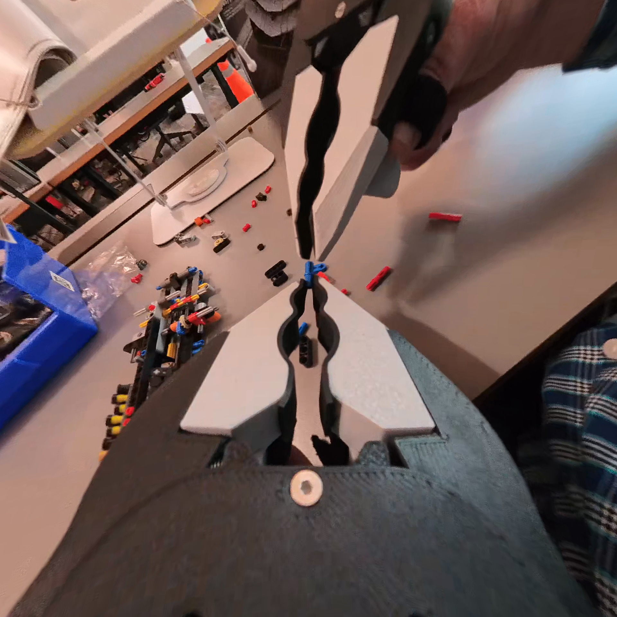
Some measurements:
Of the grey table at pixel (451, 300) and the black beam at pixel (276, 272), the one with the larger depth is the black beam.
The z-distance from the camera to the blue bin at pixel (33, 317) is 30 cm.
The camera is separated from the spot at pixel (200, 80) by 167 cm.
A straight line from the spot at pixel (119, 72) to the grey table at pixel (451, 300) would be 40 cm long.
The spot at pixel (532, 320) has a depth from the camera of 15 cm.
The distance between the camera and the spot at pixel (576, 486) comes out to 10 cm.
